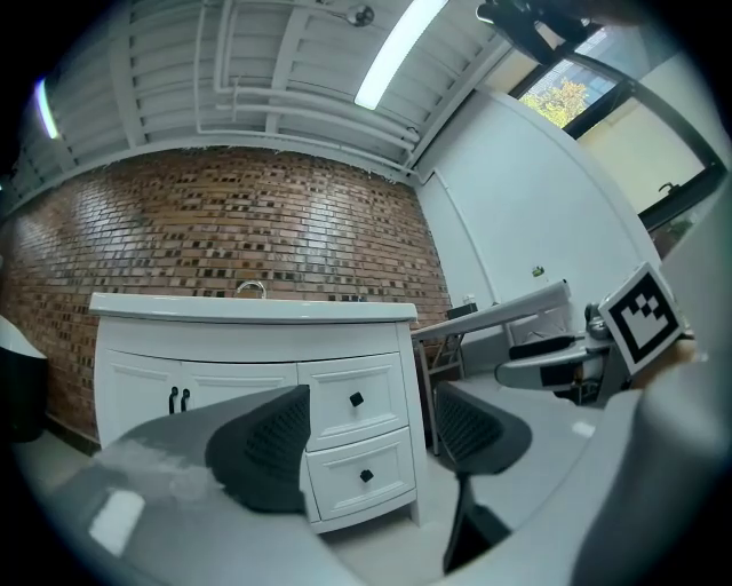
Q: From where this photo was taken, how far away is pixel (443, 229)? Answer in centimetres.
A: Around 147.9 cm.
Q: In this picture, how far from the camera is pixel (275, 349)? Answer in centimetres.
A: The camera is 37.5 cm from pixel (275, 349).
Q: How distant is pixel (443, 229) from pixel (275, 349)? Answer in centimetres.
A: I'd say 161.4 cm.
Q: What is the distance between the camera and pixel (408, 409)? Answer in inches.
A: That's 17.3 in.
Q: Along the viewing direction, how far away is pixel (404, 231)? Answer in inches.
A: Around 57.4 in.
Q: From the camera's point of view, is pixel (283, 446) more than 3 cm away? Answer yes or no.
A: Yes.
